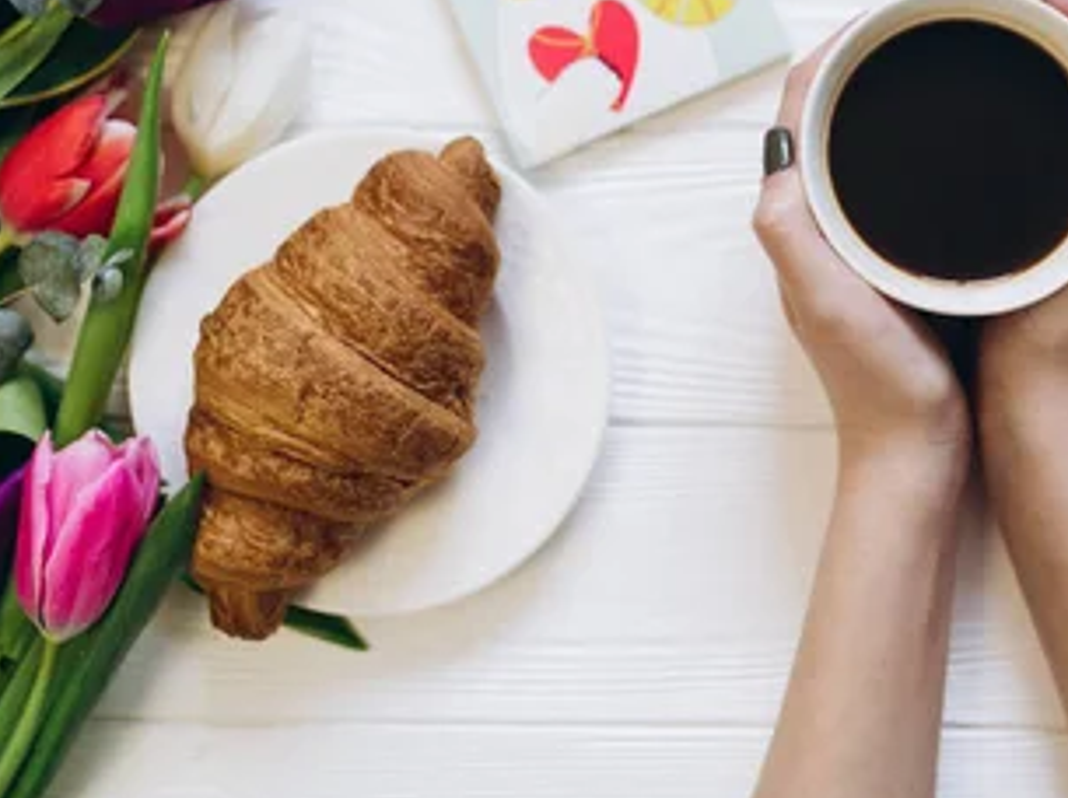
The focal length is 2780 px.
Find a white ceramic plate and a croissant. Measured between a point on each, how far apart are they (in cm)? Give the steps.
White ceramic plate: pixel (512, 383), depth ≈ 90.0 cm
Croissant: pixel (341, 379), depth ≈ 84.7 cm
Offset across the image ≈ 5.0 cm
Depth offset = 90.0 - 84.7 = 5.3 cm
Straight-line distance = sqrt(offset across the image^2 + depth offset^2) = sqrt(5.0^2 + 5.3^2) = 7.3 cm
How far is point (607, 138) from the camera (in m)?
0.924
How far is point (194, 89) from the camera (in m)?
0.898
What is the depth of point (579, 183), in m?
0.924
